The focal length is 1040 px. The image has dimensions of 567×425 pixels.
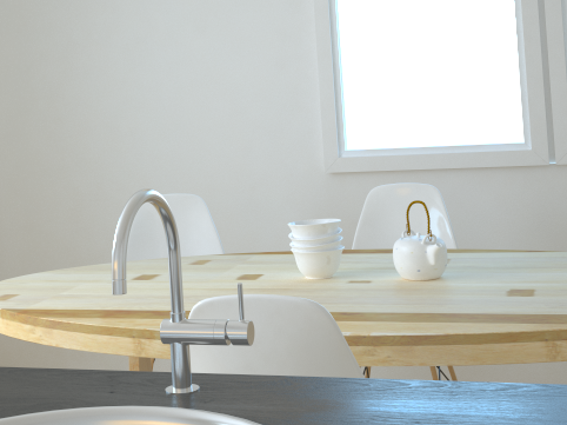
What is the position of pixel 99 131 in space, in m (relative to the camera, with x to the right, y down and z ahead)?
(-0.87, -0.38, 4.87)

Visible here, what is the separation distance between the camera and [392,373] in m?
4.63

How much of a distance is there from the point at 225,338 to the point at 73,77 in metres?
3.98

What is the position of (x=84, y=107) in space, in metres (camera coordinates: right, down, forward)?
(-0.94, -0.49, 4.87)

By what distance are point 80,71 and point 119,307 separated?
2380 millimetres

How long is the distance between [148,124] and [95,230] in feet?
1.88

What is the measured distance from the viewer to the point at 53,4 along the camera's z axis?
4.85m

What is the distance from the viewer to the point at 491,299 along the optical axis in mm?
2597

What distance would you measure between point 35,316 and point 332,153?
210 cm

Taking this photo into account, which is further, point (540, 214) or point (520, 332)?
point (540, 214)

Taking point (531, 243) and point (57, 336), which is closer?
point (57, 336)

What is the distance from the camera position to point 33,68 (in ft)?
16.1

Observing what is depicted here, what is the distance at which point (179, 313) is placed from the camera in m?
1.10

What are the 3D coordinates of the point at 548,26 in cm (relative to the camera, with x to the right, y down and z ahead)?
(107, -75, 422)

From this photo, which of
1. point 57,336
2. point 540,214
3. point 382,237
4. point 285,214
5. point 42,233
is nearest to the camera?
point 57,336

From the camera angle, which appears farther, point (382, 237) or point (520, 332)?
point (382, 237)

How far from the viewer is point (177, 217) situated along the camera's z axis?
3943 mm

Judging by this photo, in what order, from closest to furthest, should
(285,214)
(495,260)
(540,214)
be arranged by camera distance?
(495,260), (540,214), (285,214)

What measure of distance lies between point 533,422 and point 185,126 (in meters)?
3.89

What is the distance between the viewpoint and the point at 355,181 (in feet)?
15.0

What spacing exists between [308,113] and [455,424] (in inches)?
145

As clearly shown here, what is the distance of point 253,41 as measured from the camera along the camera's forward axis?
4.61m

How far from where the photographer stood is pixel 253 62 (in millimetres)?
4626
